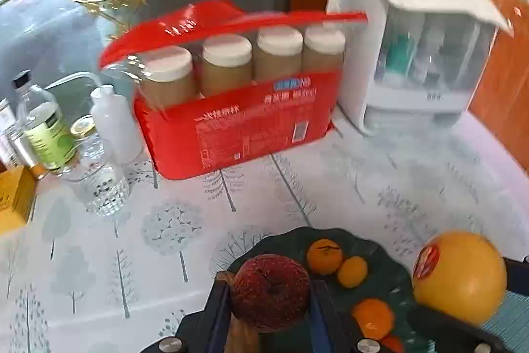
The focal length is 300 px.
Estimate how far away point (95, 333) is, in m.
0.29
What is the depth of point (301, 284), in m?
0.11
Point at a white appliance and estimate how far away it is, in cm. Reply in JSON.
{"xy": [417, 62], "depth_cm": 38.3}
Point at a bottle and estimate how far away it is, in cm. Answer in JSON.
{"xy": [114, 119], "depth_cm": 38.6}
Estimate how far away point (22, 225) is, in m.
0.38
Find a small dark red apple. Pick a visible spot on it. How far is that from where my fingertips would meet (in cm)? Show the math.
Where the fingertips would meet: at (263, 292), depth: about 13.1 cm
Small dark red apple: at (270, 289), depth: about 10.9 cm
Forward = object depth - fingertip depth = 10.9 - 13.1 = -2.2 cm
Right of the fingertips: about 0.2 cm
Down from the fingertips: about -0.7 cm
Total distance = sqrt(forward^2 + right^2 + down^2) = sqrt((-2.2)^2 + 0.2^2 + (-0.7)^2) = 2.3 cm
